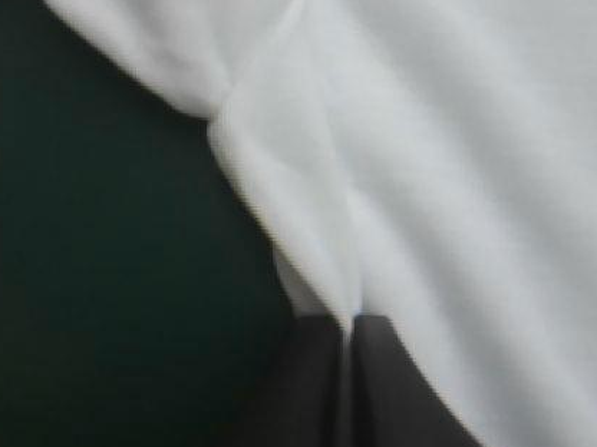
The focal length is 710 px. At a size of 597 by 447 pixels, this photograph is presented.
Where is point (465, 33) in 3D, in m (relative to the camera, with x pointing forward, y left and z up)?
(0.129, -0.031, 0.035)

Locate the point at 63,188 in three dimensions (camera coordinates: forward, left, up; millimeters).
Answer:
(122, 39, 6)

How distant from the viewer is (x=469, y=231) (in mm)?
126

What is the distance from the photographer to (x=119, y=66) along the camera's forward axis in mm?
122

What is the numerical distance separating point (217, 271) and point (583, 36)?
0.271 ft

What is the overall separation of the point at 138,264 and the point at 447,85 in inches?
2.49

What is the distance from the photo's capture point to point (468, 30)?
0.129m

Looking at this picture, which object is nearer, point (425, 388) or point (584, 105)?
point (425, 388)

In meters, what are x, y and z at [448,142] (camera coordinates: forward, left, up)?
(0.128, -0.027, 0.015)

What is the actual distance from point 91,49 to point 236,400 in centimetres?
6.5

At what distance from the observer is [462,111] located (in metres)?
0.128

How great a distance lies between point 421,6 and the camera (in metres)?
0.128

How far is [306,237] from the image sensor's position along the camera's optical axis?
0.121m

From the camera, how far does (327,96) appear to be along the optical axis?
12.4cm

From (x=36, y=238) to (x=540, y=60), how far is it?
0.315ft

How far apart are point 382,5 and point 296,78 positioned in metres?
0.022

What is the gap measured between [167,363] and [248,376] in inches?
0.54

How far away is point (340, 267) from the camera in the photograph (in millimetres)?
122

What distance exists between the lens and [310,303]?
123mm
